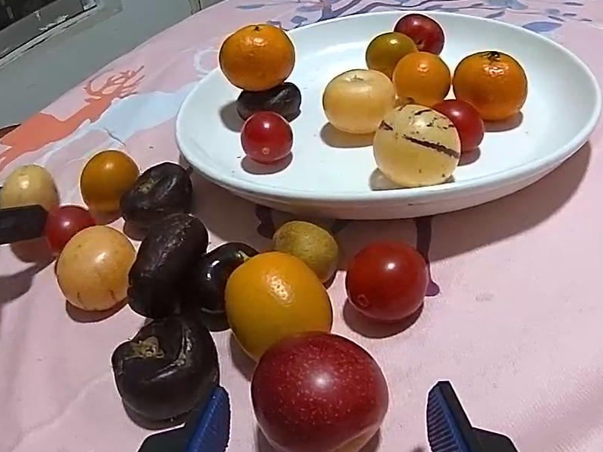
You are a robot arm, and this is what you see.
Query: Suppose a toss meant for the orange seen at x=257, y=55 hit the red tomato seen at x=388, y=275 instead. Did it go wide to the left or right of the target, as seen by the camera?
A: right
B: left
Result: A: right
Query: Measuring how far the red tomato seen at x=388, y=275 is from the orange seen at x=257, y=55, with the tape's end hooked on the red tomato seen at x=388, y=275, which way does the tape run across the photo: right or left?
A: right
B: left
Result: B: left
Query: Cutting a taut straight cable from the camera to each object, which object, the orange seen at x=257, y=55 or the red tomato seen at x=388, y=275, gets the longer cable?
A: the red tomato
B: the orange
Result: B: the orange
